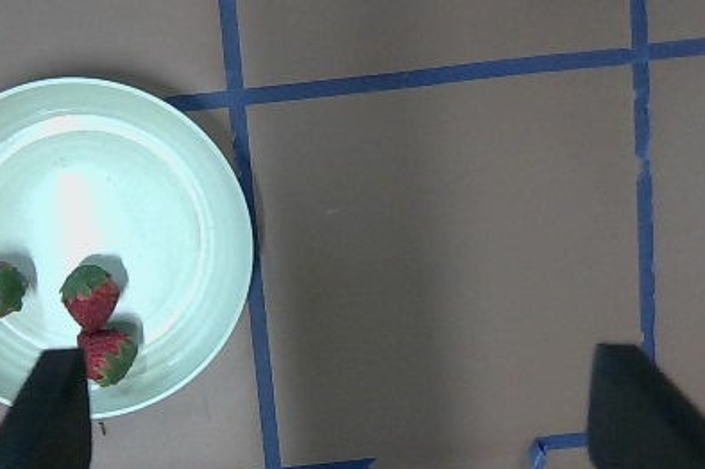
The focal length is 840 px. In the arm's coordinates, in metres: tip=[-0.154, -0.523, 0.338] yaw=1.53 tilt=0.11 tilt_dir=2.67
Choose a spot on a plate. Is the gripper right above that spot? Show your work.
Plate: at (61, 172)
Going straight down, the gripper lands at: (285, 172)
Offset right in the image ≈ -0.129 m
Offset up in the image ≈ 0.004 m
Image right, in the arm's axes = (cos(yaw), sin(yaw)) = (cos(1.53), sin(1.53)) = (0.041, 0.999)
Image up, in the arm's axes = (-sin(yaw), cos(yaw)) = (-0.999, 0.041)
Move = offset right × image right + offset up × image up = -0.129 × (0.041, 0.999) + 0.004 × (-0.999, 0.041) = (-0.009, -0.129) m
Goal = tip + move = (-0.154, -0.523) + (-0.009, -0.129) = (-0.163, -0.652) m
Length of the move = √((-0.009)² + (-0.129)²) = 0.129 m
Lined up (within 0.02 m)? 0.129 ≥ 0.02, so no
